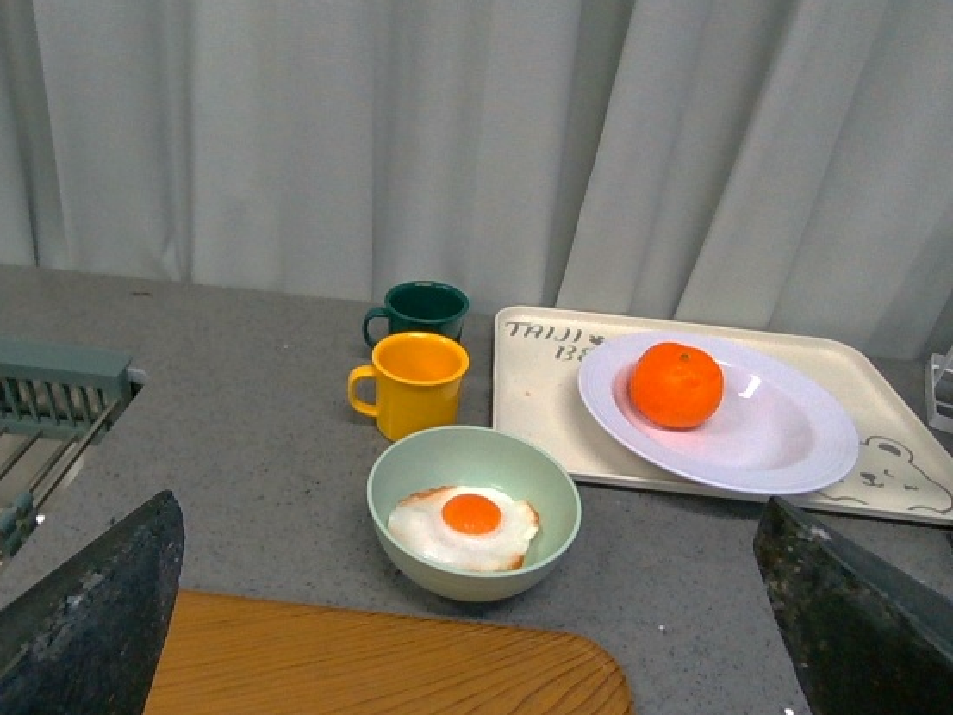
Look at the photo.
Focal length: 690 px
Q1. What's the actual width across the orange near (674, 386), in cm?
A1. 7 centimetres

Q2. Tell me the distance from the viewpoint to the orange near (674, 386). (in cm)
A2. 55 centimetres

